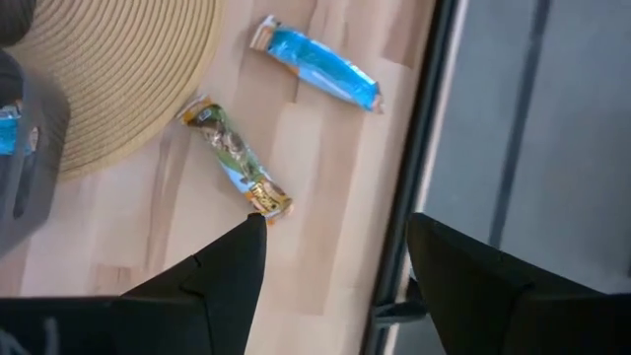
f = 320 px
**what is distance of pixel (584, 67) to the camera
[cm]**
163 cm

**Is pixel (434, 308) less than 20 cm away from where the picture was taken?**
yes

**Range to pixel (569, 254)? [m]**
1.70 m

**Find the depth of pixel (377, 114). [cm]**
34 cm

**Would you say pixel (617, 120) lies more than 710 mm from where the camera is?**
yes

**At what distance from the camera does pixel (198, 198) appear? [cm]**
29 cm

